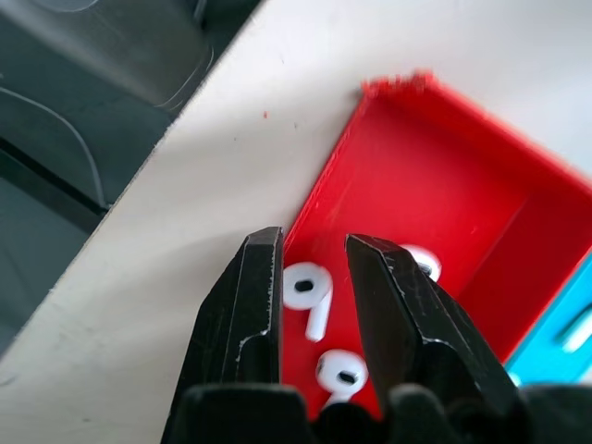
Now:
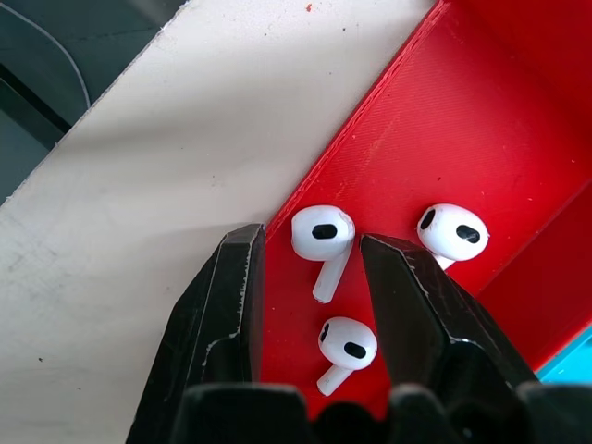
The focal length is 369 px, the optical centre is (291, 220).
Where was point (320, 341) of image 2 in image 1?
[317, 375]
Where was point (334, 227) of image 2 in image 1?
[314, 277]
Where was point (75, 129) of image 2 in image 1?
[99, 231]
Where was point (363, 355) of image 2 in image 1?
[355, 380]
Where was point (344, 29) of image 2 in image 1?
[296, 123]
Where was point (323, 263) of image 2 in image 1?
[312, 305]
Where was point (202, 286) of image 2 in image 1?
on the gripper
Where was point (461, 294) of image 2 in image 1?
on the gripper
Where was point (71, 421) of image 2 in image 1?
out of view
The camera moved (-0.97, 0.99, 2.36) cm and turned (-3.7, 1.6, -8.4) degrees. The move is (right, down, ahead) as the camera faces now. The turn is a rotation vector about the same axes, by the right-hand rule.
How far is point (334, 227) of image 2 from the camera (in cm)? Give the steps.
Same point in image 1: (314, 277)
Lens distortion: small
Corrected for the turn = (314, 277) rotated by (3.7, -1.6, 8.4) degrees = (297, 255)
Parallax in x = 297 - 334 = -37 px
Pixels from centre = 297 - 291 = 6 px
Depth = (focal length * move right - pixels from centre * move ahead) / parallax = (369 * (-0.97) - 6 * 2.36) / (-37) = (-357.93 - 14.16) / (-37) = -372.09 / (-37) = 10.1 cm
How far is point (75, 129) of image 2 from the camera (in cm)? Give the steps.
Same point in image 1: (99, 231)
Lens distortion: small
Corrected for the turn = (99, 231) rotated by (3.7, -1.6, 8.4) degrees = (87, 178)
Parallax in y = 178 - 129 = 49 px
Pixels from centre = 178 - 220 = -42 px
Depth = (focal length * move down - pixels from centre * move ahead) / parallax = (369 * 0.99 - (-42) * 2.36) / 49 = (365.31 - (-99.12)) / 49 = 464.43 / 49 = 9.5 cm
